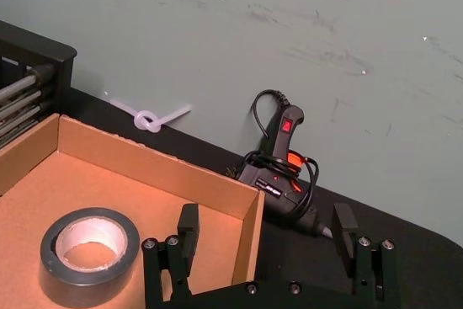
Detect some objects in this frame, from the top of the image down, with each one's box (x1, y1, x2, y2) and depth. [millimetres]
- black glue gun: [237, 90, 332, 238], 320 mm
- gray duct tape roll: [40, 208, 140, 308], 193 mm

